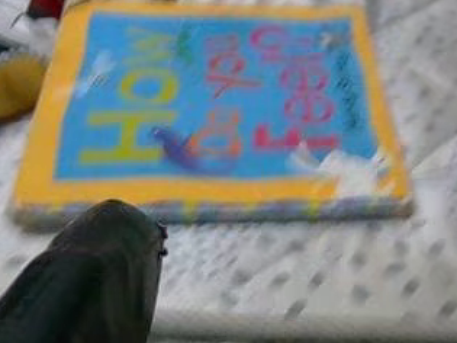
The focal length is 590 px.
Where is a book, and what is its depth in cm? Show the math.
Position in the image: (213, 112)
Edges: (32, 116), (387, 103)
Size in the image = √((387 − 32)² + (116 − 103)²) = 355 px
Actual size ≈ 19.0 cm
Distance from the camera = focal length × actual size / size in the image = 590 × 19.0 / 355 = 31.6 cm
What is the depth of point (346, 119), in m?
0.325
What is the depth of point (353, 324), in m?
0.248
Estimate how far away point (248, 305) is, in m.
0.252
